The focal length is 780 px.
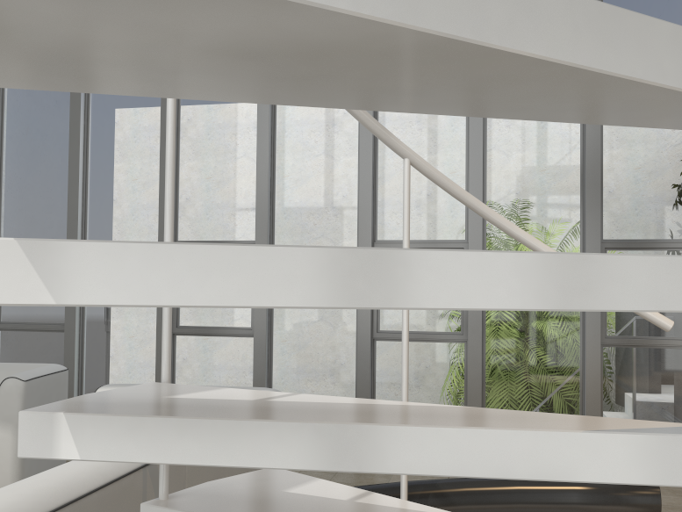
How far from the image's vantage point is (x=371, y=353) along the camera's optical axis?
21.6ft

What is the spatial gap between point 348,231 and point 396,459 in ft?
19.1

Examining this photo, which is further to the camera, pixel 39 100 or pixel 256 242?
pixel 39 100

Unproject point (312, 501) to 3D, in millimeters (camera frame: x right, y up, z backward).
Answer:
(-48, -421, -1329)

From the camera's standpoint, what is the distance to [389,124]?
672 centimetres

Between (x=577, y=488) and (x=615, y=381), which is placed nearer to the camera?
(x=577, y=488)

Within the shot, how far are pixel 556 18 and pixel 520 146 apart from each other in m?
6.06

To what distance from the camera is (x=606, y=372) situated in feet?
20.6

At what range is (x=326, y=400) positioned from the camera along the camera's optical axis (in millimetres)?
1135

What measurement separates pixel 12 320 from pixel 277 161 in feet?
9.80

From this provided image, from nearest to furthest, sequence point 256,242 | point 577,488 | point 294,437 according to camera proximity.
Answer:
point 294,437 → point 577,488 → point 256,242

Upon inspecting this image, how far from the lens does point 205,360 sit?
693cm

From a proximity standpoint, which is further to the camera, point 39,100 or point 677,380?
point 39,100

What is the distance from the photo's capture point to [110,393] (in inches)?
45.7

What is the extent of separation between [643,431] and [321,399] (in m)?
0.44

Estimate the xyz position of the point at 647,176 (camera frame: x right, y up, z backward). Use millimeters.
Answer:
(2434, 627, -6294)

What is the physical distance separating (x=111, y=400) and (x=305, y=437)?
324mm

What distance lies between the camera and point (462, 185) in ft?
21.6

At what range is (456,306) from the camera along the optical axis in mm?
768

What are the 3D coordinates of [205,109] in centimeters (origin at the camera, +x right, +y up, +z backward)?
(-123, 133, -705)

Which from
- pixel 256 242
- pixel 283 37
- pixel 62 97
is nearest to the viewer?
pixel 283 37

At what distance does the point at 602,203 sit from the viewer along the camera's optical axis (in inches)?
250

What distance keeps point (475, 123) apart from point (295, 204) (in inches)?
66.0
